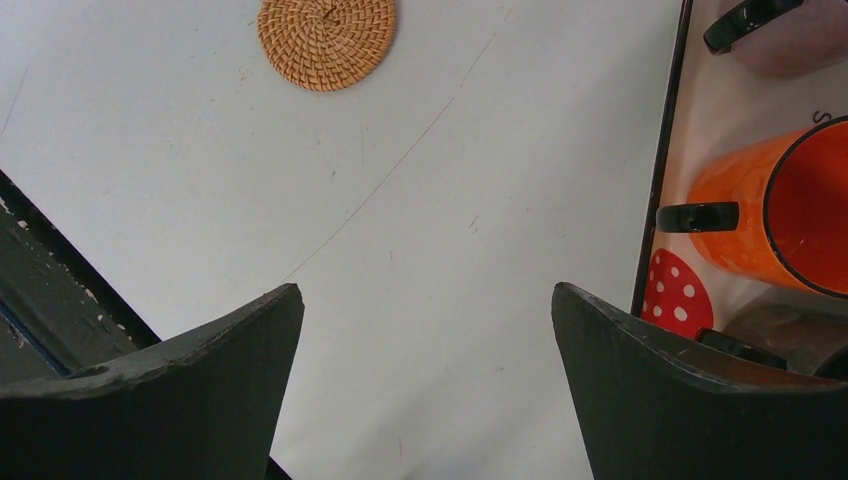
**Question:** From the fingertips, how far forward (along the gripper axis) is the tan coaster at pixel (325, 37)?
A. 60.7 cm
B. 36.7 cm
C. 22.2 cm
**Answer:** C

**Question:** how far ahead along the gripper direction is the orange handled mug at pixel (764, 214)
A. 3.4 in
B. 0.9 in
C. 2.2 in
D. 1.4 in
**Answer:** C

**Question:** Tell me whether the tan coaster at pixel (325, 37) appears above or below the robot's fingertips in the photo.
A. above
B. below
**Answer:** A

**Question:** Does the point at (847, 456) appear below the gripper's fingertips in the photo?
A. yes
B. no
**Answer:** A

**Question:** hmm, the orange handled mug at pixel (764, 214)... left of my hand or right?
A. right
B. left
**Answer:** A

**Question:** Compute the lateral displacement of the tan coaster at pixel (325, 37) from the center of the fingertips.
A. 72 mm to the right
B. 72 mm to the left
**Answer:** B

